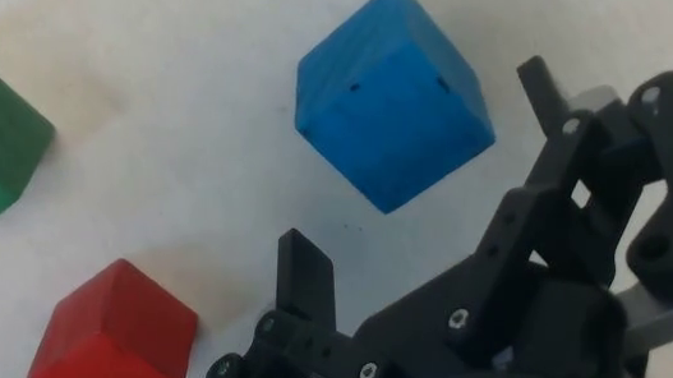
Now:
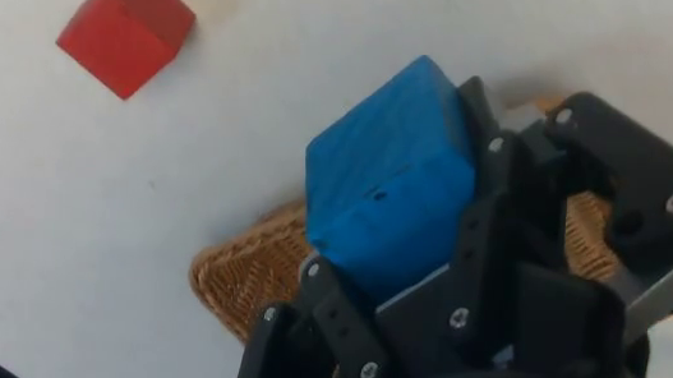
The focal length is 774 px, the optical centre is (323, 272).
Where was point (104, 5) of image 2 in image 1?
[95, 348]
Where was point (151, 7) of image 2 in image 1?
[150, 331]
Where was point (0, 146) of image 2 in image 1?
out of view
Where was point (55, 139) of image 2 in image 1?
out of view
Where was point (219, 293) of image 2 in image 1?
out of view
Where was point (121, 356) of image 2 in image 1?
out of view
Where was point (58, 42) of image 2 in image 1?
out of view
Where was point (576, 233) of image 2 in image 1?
out of view
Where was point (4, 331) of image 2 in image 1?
out of view
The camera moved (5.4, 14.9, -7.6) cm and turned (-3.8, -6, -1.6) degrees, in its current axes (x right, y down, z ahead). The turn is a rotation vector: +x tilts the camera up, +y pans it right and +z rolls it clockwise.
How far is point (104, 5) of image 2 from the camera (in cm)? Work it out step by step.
Same point in image 1: (95, 348)
Lens distortion: small
Without the rotation = (95, 348) rotated by (3.8, 6, 1.6) degrees = (180, 290)
Parallax in y = 290 - 5 = 285 px
Pixels from centre = 290 - 272 = 18 px
Depth = (focal length * move down - pixels from centre * move ahead) / parallax = (774 * 14.9 - 18 * (-7.6)) / 285 = (11532.6 - (-136.8)) / 285 = 11669.4 / 285 = 40.9 cm
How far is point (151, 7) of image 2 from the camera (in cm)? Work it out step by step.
Same point in image 1: (150, 331)
Lens distortion: small
Without the rotation = (150, 331) rotated by (3.8, 6, 1.6) degrees = (233, 275)
Parallax in y = 275 - 7 = 268 px
Pixels from centre = 275 - 272 = 3 px
Depth = (focal length * move down - pixels from centre * move ahead) / parallax = (774 * 14.9 - 3 * (-7.6)) / 268 = (11532.6 - (-22.8)) / 268 = 11555.4 / 268 = 43.1 cm
